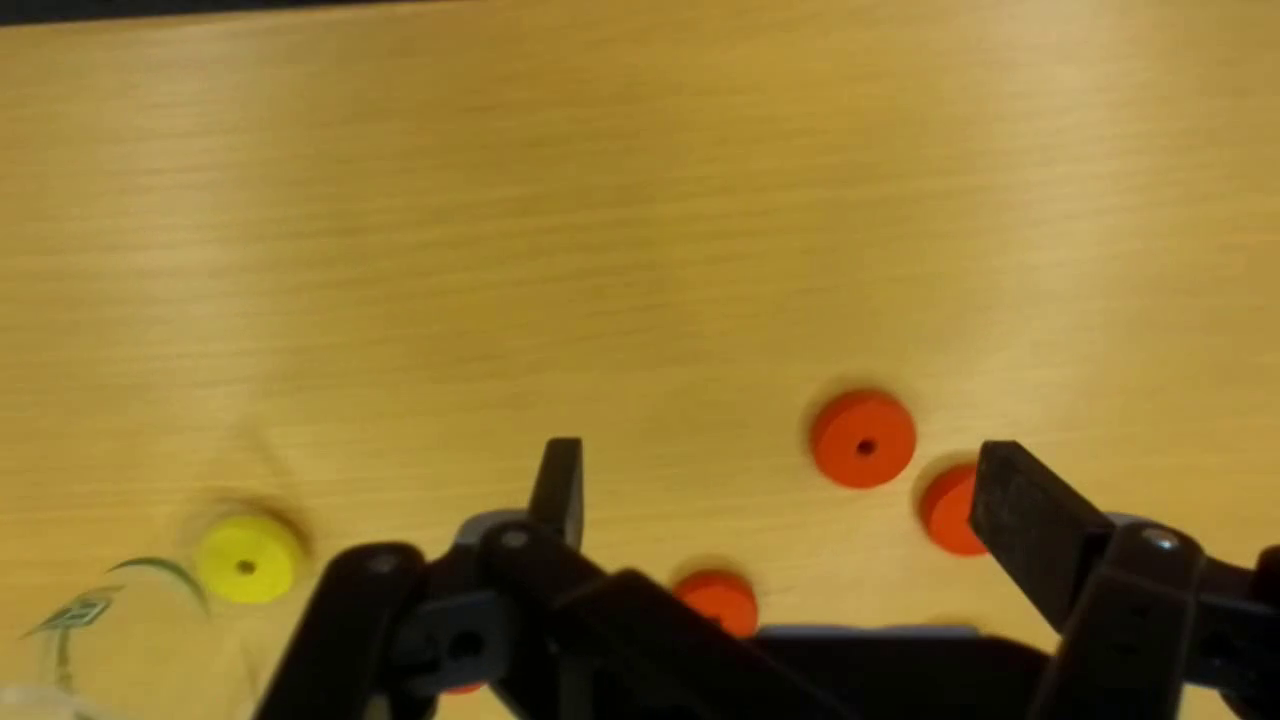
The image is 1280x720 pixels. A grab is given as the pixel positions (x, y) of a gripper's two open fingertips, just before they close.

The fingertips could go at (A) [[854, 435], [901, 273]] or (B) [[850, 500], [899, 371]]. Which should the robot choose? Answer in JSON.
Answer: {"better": "B", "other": "finger_hits_object"}

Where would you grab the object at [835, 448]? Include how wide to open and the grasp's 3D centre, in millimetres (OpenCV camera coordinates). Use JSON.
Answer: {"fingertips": [[788, 471], [936, 397]], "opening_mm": 60, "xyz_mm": [80, 26, 272]}

